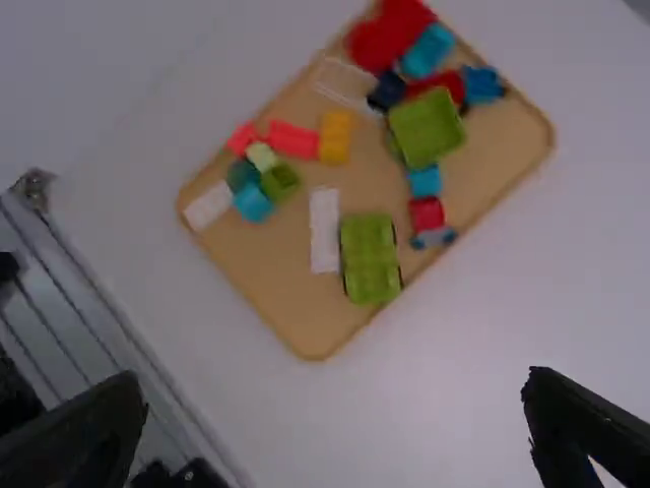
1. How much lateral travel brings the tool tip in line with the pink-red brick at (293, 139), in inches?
left 1.9 in
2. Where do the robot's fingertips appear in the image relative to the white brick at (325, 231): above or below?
below
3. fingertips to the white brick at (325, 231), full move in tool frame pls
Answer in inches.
left 0.4 in, down 4.3 in, forward 13.5 in
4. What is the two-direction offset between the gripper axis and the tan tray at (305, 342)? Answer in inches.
left 1.3 in, down 8.8 in
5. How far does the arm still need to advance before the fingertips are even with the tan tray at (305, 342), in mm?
roughly 289 mm
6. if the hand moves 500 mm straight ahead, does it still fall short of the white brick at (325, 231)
no
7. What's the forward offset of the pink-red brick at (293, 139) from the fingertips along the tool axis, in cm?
roughly 39.4 cm
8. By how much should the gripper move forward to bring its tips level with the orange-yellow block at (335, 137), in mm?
roughly 381 mm
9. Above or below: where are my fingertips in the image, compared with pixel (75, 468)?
above
